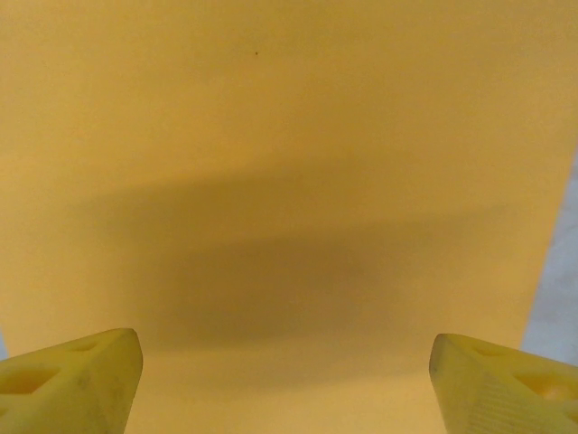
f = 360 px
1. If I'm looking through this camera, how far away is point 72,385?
Looks like 6.6 centimetres.
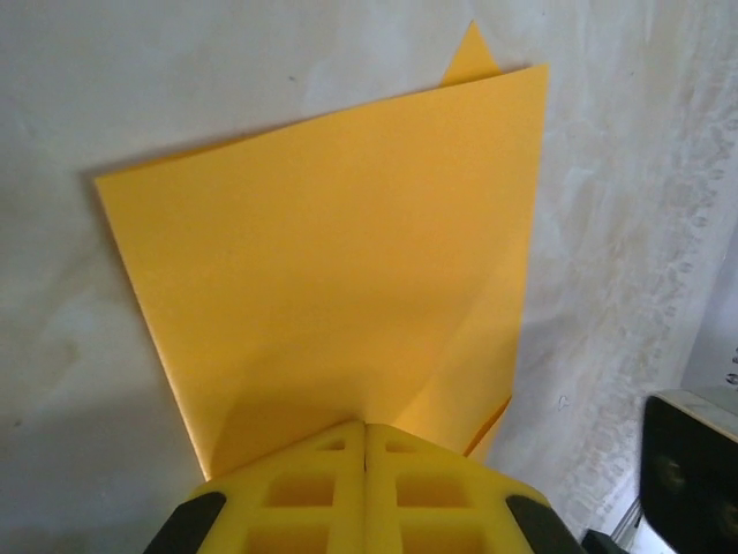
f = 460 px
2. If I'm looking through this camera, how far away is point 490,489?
Looks like 6.5 centimetres.
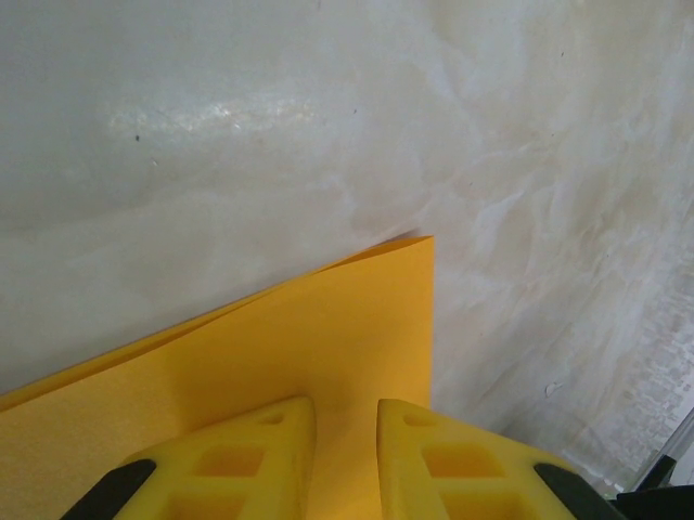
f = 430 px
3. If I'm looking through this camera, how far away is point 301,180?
Looks like 7.4 centimetres.
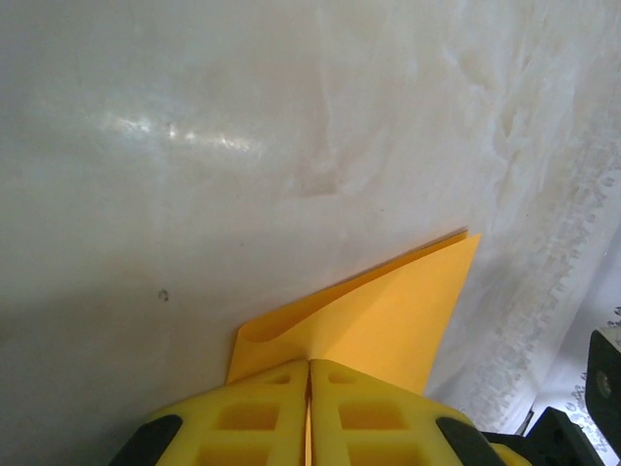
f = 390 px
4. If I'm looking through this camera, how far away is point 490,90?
Looks like 11.0 centimetres.
